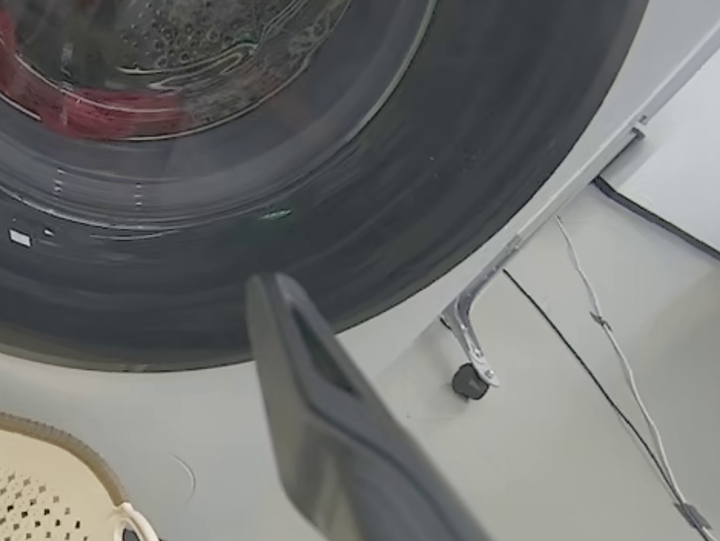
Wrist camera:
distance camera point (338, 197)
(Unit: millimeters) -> Somewhere near 446 millimeters.
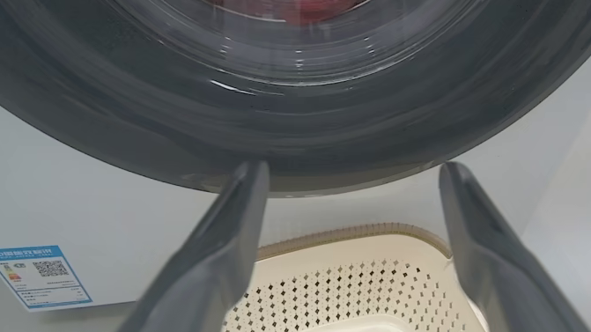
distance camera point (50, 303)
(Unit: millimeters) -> Somewhere near 474 millimeters.
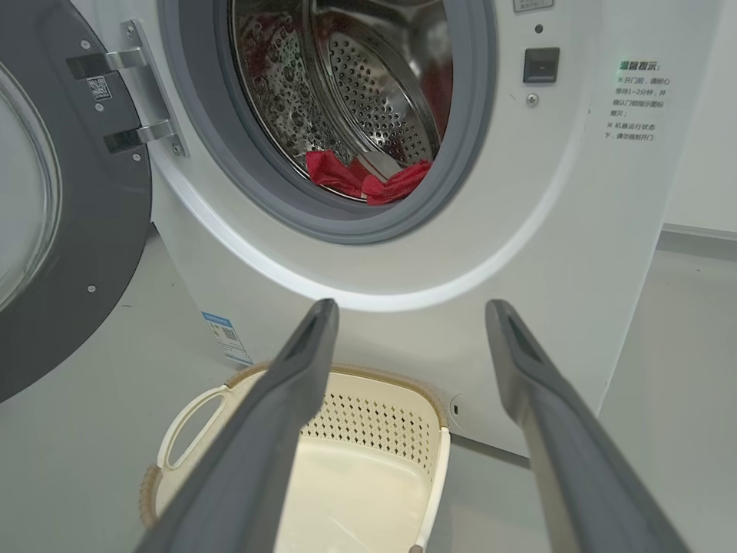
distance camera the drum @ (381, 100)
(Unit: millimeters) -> Somewhere near 707 millimeters.
